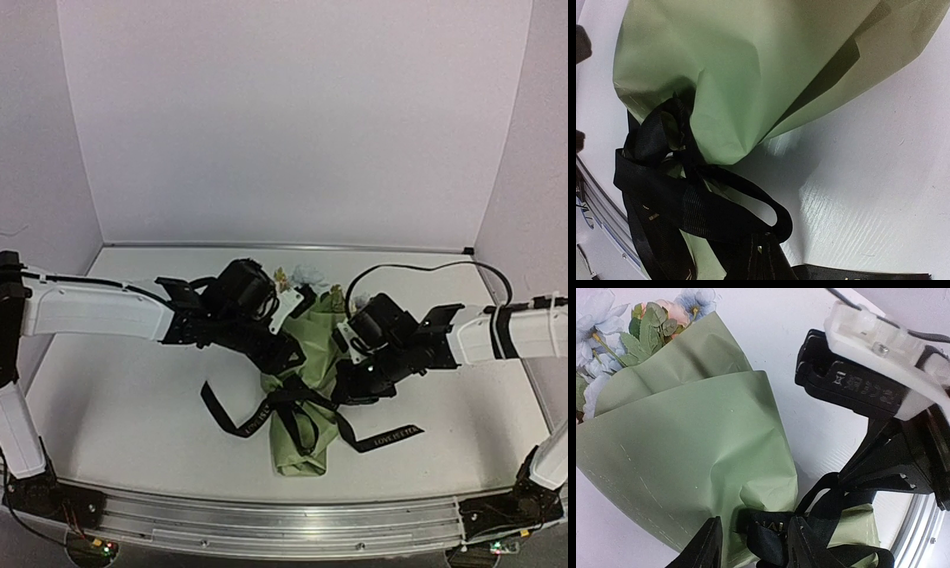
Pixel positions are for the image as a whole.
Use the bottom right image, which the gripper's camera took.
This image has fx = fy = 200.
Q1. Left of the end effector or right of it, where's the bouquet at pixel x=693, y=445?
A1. Left.

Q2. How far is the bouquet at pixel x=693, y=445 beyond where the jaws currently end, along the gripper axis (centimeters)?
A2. Approx. 2.8 centimeters.

